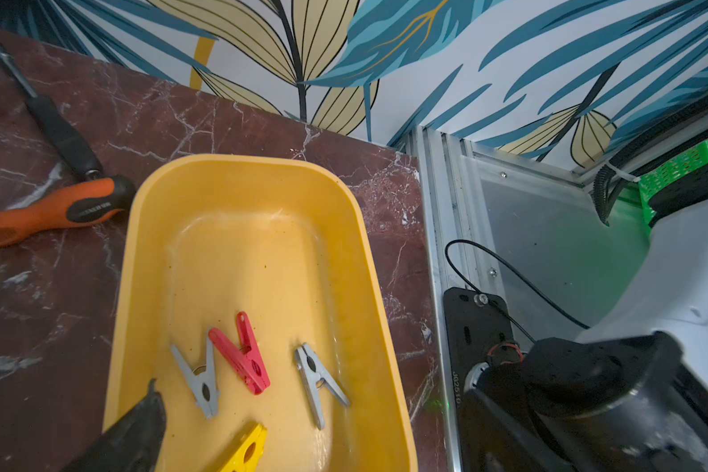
Measured only along the gripper's pointing direction, how far away from the fingertips is the yellow tray seen at (237, 161)?
Roughly 0.169 m.
Figure out whether the yellow tray seen at (237, 161) lies left or right of the hand.
Left.
My camera shows the yellow tray seen at (237, 161); should I move up or down in this frame to point straight at it?
Up.
